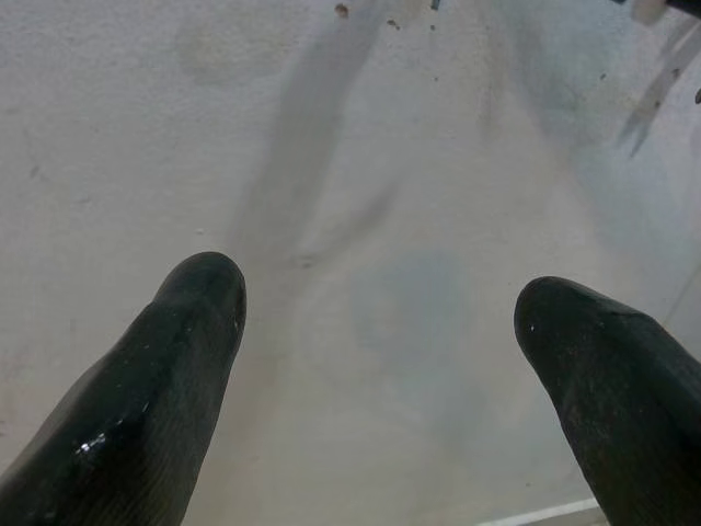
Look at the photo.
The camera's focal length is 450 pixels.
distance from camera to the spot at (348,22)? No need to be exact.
28 centimetres

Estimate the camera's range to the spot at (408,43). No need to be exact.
29 centimetres

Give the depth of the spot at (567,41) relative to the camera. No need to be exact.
32 centimetres

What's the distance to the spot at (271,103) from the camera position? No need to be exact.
29 centimetres

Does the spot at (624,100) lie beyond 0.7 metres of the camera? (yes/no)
no

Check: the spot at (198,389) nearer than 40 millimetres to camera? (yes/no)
no

